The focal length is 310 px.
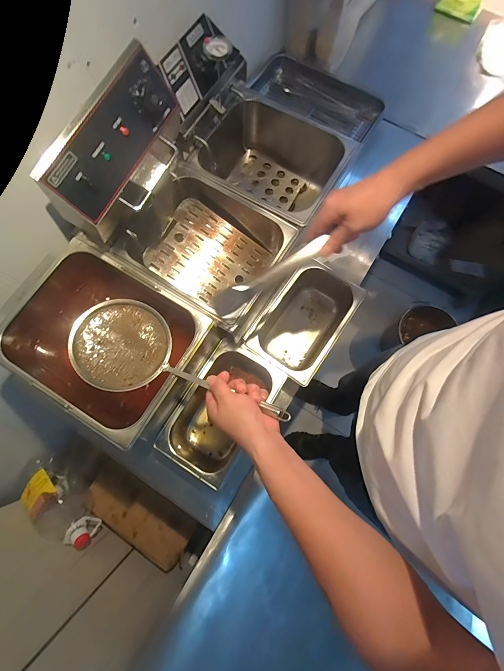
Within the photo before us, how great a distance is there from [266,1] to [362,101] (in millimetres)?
425

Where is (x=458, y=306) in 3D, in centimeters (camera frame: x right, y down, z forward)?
(102.3, -14.1, 154.2)

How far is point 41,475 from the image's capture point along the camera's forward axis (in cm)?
102.8

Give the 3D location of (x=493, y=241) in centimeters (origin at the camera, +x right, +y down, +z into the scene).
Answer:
(94.9, -37.0, 122.1)

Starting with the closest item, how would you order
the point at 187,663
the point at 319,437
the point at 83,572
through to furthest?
1. the point at 187,663
2. the point at 83,572
3. the point at 319,437

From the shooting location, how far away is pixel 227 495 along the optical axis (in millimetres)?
686

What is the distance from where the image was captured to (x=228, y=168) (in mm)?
912

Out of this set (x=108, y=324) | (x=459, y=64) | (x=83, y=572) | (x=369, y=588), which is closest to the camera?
(x=369, y=588)

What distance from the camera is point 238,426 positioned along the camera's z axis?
1.330ft

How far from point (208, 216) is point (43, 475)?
0.992 m

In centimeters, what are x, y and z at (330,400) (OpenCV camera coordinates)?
(36.2, 30.2, 143.5)

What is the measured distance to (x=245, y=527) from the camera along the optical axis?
67.3 centimetres

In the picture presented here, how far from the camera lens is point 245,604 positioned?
25.39 inches

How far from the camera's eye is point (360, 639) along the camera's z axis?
0.980 feet

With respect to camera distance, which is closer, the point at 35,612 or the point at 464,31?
the point at 35,612

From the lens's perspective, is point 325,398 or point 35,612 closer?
point 35,612

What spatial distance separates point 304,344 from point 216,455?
34.3 centimetres

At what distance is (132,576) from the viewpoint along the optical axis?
949 mm

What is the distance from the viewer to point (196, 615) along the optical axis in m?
0.628

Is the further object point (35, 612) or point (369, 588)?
point (35, 612)

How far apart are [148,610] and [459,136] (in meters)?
1.235

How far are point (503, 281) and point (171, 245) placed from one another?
135.7 cm

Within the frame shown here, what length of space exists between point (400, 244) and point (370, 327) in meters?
0.423
